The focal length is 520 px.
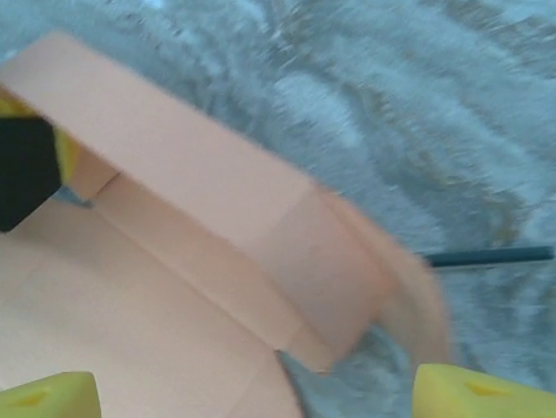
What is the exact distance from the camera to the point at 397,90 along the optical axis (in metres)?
0.315

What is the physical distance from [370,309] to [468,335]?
91 mm

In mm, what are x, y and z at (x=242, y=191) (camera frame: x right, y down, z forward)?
(-12, -6, 169)

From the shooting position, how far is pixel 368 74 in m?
0.324

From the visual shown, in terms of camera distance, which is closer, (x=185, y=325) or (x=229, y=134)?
(x=229, y=134)

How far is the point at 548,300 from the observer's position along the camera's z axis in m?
0.249

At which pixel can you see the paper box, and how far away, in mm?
[130,316], 267 mm

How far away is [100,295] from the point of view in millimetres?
274

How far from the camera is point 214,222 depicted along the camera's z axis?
0.532ft

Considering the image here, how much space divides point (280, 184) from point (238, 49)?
0.205 metres

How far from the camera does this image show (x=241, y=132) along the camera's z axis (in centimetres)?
31.5

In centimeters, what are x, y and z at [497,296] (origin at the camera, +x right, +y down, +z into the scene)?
(10.5, 4.2, 25.2)

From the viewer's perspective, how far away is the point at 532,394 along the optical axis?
8.0 cm

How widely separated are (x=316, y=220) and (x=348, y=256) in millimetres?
17

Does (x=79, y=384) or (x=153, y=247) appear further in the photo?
(x=153, y=247)

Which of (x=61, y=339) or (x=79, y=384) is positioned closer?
(x=79, y=384)

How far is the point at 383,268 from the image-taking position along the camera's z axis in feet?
0.589
